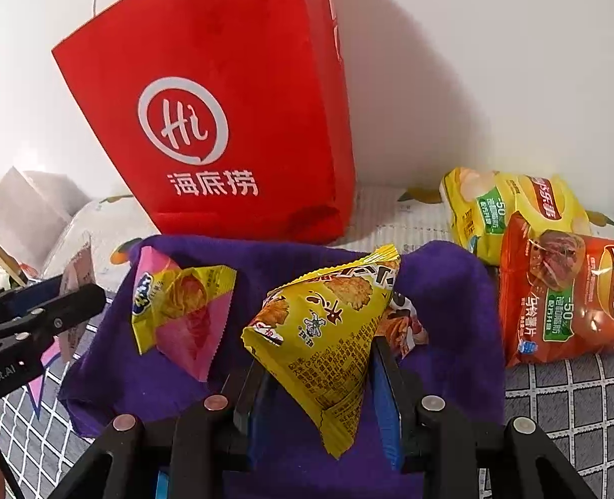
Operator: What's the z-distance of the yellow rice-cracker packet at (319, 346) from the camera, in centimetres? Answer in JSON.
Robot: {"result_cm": 8.8}
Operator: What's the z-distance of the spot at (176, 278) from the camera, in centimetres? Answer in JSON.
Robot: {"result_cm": 24.4}
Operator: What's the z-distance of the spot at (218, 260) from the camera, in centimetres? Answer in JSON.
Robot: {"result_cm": 28.7}
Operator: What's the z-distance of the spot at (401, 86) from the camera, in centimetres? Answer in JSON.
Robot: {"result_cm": 27.4}
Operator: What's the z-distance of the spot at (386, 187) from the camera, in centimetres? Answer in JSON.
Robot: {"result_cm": 35.9}
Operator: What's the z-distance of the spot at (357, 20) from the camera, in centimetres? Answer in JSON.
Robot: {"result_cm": 23.0}
